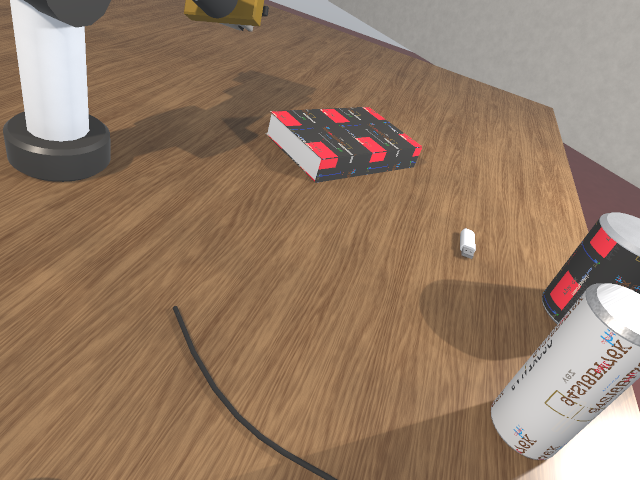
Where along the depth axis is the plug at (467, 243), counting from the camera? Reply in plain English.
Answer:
The plug at (467, 243) appears at a camera distance of 530 millimetres.
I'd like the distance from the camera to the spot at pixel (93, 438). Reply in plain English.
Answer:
The spot at pixel (93, 438) sits 277 millimetres from the camera.
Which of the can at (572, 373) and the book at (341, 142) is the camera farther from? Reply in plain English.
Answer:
Looking at the can at (572, 373) and the book at (341, 142), the one further back is the book.
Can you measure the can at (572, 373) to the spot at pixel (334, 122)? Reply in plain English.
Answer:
Taking depth into account, the can at (572, 373) and the spot at pixel (334, 122) are 445 millimetres apart.
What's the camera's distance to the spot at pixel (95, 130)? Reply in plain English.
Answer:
Measured from the camera, the spot at pixel (95, 130) is 471 millimetres away.
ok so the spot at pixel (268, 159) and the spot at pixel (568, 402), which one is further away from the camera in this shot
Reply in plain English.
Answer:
Of the two, the spot at pixel (268, 159) and the spot at pixel (568, 402), the farther is the spot at pixel (268, 159).
